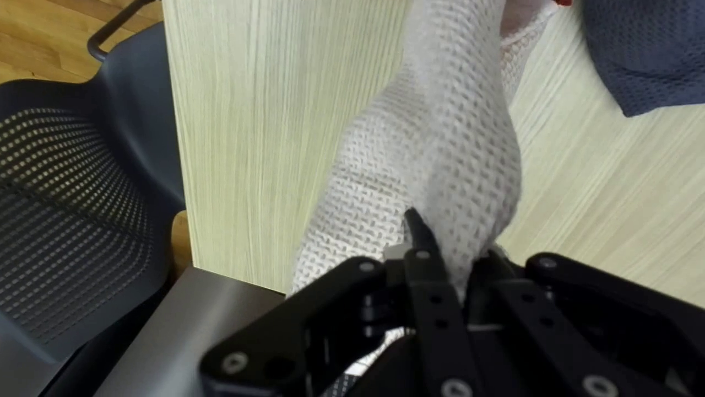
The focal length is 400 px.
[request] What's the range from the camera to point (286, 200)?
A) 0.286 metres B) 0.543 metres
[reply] B
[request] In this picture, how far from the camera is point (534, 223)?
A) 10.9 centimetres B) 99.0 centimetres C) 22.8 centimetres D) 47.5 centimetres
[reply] D
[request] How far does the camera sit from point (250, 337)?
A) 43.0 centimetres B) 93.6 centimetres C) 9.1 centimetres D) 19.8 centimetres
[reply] C
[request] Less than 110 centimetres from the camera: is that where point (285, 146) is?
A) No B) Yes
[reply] B
